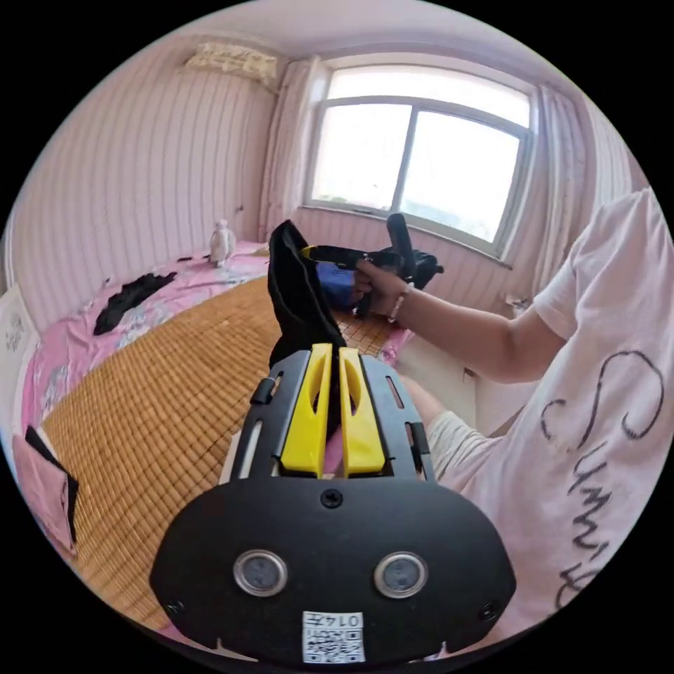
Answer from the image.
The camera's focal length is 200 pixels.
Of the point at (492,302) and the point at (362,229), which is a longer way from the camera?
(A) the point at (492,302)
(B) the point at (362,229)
(B) the point at (362,229)

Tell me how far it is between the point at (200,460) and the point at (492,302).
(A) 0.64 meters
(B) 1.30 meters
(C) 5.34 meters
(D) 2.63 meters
(D) 2.63 meters

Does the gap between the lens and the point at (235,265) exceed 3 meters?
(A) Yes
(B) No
(B) No

